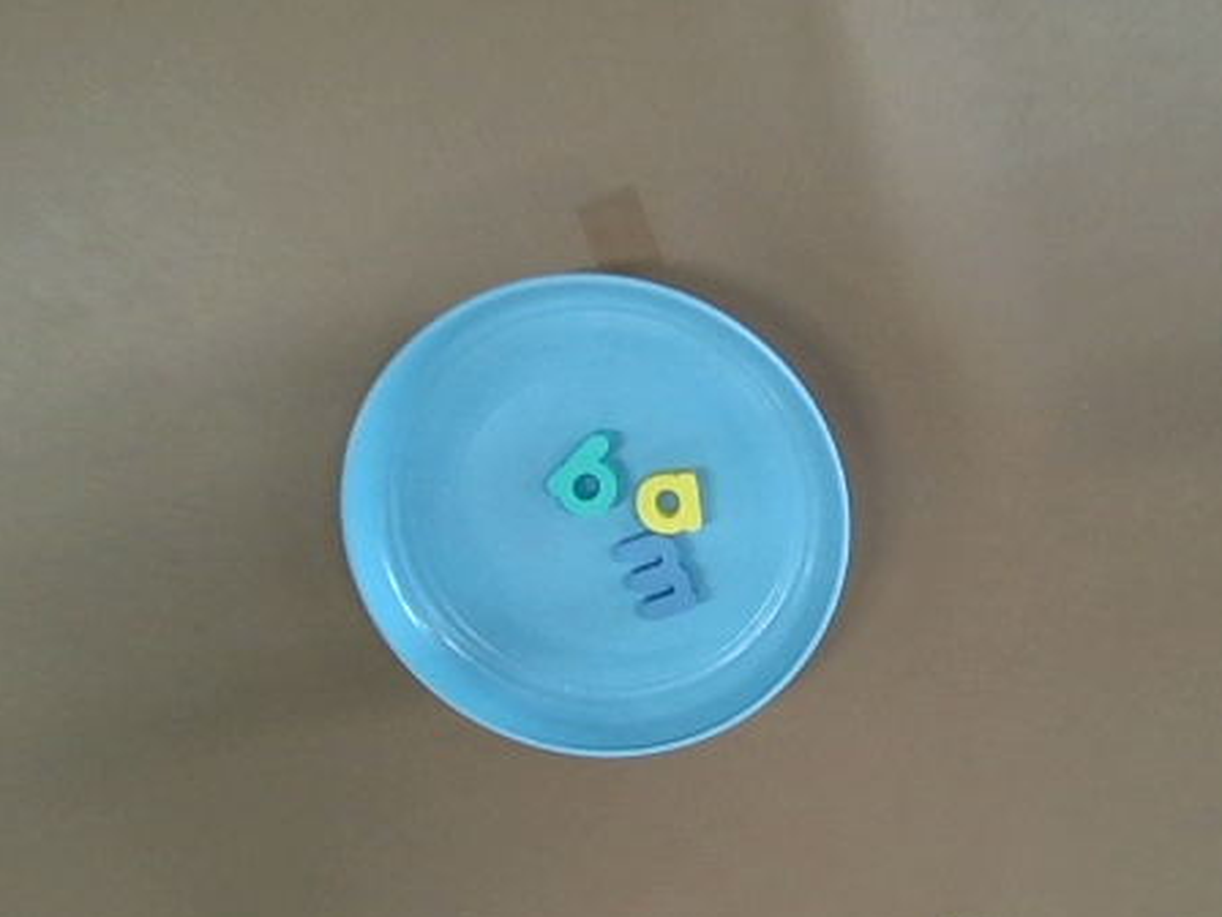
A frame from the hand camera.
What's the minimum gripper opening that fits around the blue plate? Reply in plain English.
Just about 19.6 centimetres.
